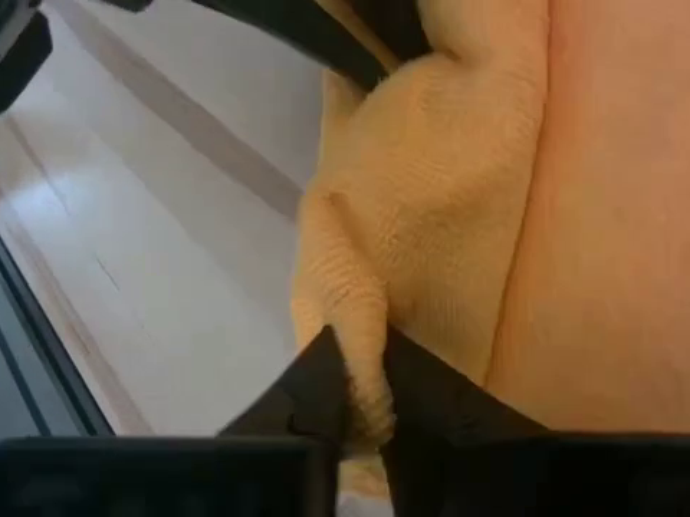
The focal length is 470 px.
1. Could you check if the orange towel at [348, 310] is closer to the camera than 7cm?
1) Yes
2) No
2
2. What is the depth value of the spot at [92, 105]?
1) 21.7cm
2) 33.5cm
1
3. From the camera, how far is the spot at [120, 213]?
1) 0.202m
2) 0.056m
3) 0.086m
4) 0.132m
1
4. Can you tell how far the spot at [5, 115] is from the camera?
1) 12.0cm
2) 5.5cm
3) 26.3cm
3
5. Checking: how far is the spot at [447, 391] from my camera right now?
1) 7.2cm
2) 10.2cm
1
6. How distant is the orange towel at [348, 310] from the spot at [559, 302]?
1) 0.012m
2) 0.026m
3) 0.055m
3
